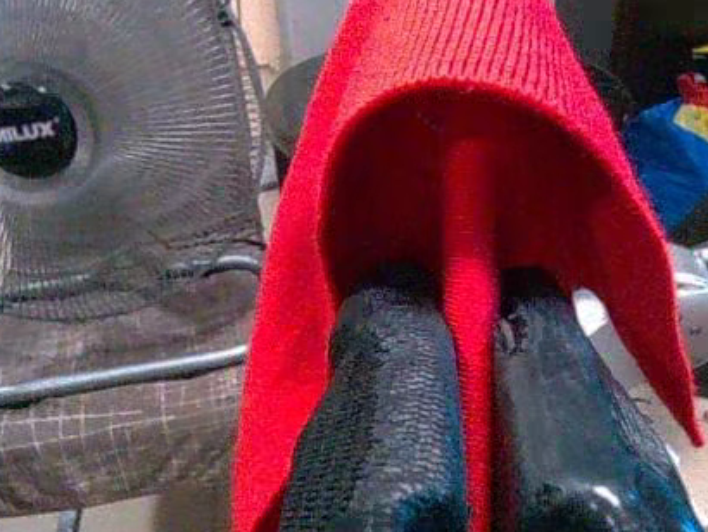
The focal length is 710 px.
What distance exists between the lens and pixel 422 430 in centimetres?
6.1

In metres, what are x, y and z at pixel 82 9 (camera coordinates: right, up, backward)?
(-0.282, 0.266, -0.728)

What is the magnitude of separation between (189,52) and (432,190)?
0.725 meters

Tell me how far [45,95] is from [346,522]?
78.7 centimetres

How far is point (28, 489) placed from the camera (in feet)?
2.747

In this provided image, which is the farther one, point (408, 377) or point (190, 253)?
point (190, 253)

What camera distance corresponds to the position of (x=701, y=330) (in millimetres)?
349

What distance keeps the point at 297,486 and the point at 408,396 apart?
13mm

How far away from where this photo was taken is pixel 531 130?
3.41 inches

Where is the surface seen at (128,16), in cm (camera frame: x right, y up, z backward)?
(-23.6, 26.1, -73.2)

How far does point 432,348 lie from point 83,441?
2.766 ft

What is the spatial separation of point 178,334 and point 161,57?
372 mm

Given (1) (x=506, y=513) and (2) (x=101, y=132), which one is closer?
(1) (x=506, y=513)

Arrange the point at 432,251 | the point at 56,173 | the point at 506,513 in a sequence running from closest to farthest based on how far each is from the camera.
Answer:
the point at 506,513
the point at 432,251
the point at 56,173

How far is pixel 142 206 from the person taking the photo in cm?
81.9

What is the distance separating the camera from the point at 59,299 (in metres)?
0.864

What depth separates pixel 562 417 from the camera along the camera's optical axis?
2.42 inches

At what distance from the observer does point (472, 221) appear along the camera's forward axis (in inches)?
3.20

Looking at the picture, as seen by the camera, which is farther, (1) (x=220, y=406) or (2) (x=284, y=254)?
(1) (x=220, y=406)

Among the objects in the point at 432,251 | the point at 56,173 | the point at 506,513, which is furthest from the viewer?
the point at 56,173

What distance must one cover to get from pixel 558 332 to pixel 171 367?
2.770 feet

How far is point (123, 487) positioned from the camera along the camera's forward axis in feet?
2.833

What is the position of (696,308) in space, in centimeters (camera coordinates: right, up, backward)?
(17.4, -2.2, -34.4)
